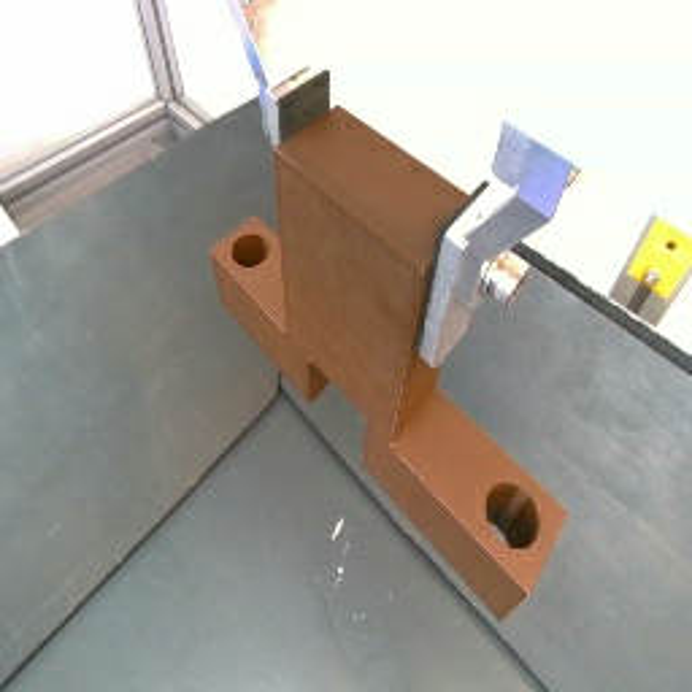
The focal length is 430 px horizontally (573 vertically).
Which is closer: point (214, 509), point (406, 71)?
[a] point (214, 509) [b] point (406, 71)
[a]
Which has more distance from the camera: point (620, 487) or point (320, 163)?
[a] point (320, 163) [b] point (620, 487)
[b]
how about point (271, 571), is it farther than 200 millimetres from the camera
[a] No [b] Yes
[b]
